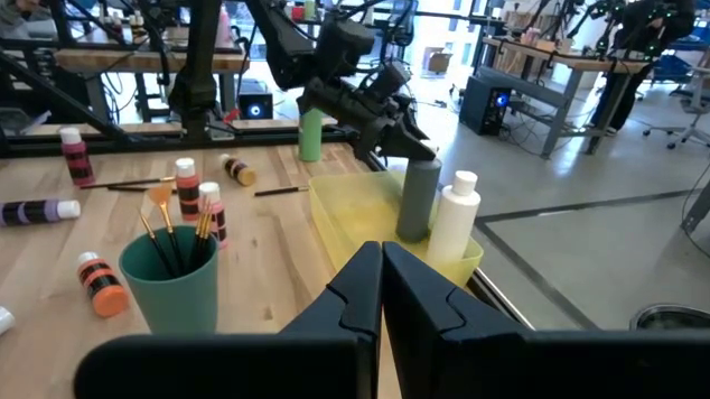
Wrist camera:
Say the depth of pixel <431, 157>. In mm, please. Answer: 520 mm
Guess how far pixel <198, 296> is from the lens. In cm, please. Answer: 33.6 cm
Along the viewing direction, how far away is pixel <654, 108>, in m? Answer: 4.688 m
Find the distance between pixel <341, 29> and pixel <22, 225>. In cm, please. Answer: 54.6 cm
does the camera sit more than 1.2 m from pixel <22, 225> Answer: nope
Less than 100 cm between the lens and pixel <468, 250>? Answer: yep
